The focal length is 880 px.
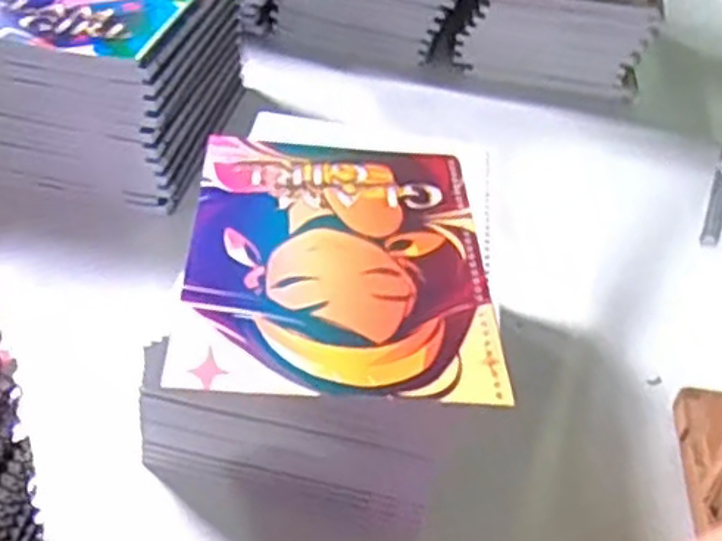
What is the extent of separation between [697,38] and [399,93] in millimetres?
364

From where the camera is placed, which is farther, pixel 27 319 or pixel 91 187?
pixel 91 187

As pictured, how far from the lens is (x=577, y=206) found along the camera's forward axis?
661 mm

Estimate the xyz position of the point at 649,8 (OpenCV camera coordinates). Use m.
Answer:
(0.243, -0.222, 0.746)

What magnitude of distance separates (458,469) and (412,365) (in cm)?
15.5

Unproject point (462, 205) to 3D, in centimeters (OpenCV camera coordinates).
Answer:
(5.5, -3.6, 47.8)

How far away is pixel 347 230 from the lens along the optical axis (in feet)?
1.481

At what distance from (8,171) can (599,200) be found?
0.430 m

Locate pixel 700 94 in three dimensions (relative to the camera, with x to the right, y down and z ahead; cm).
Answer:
(32.8, -17.0, 85.5)

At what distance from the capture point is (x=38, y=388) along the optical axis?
47.4 cm

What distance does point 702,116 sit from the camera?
826mm

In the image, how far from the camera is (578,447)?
49.9 cm

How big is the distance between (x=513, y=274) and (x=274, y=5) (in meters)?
0.372

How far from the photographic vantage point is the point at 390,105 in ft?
2.412

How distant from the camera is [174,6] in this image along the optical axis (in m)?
0.596

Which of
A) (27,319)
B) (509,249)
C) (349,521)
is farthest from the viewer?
(509,249)

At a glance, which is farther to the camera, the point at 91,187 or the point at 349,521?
the point at 91,187

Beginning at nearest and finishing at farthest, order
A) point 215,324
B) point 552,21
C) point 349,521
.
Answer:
1. point 215,324
2. point 349,521
3. point 552,21

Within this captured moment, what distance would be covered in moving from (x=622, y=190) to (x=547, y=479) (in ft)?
0.915

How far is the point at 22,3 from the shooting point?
1.902 feet

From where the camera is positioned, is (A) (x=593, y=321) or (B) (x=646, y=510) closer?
(B) (x=646, y=510)

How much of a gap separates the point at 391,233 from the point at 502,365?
103 millimetres

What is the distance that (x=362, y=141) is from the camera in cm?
52.2
